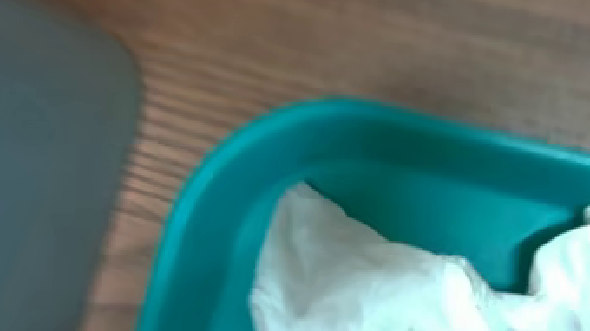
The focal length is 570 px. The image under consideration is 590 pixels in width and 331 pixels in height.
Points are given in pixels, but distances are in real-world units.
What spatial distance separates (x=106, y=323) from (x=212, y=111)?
71 mm

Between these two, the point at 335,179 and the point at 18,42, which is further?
the point at 335,179

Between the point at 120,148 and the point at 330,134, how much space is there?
6.4 centimetres

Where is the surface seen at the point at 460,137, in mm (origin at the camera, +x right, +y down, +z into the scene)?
(43, -7, 142)

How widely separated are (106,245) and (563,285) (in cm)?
13.2

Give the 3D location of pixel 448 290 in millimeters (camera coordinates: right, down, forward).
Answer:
(39, 32, 138)

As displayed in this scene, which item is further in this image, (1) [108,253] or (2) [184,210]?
(1) [108,253]

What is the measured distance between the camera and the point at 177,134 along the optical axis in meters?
0.179

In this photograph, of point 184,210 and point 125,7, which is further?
point 125,7

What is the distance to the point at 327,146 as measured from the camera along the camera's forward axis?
0.523 feet

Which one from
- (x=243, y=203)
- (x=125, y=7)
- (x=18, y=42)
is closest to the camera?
(x=18, y=42)

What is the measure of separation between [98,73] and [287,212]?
6.5 centimetres

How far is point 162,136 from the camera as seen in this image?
180mm

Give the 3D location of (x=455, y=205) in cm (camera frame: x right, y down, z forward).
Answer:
(4.6, 1.1, 15.5)

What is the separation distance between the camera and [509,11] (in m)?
0.161

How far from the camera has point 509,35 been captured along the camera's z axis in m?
0.160

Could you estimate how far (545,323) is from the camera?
12.9 centimetres

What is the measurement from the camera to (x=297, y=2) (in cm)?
17.5

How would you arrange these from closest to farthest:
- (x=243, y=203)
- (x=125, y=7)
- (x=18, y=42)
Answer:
(x=18, y=42), (x=243, y=203), (x=125, y=7)

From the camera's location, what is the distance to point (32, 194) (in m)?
0.145

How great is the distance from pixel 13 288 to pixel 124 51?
0.076m

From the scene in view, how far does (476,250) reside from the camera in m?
0.153

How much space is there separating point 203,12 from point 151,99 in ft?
0.103
